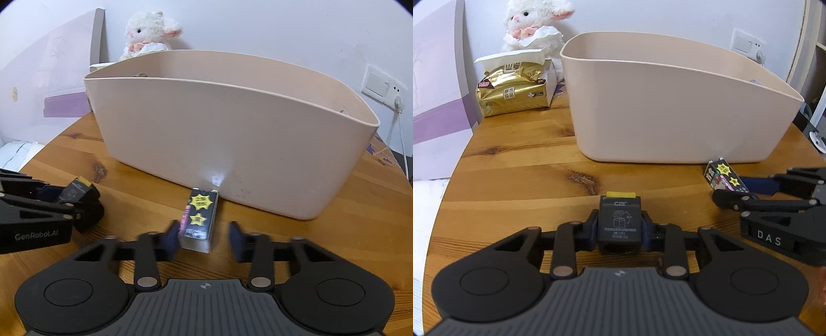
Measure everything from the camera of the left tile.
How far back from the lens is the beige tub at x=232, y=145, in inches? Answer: 5.3
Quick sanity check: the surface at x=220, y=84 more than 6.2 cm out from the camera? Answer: Yes
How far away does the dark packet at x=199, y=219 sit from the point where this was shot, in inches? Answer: 6.0
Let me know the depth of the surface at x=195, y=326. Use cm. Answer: 4.0
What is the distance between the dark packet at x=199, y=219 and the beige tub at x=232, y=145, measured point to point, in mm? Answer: 64
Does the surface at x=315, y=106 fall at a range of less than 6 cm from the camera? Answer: No
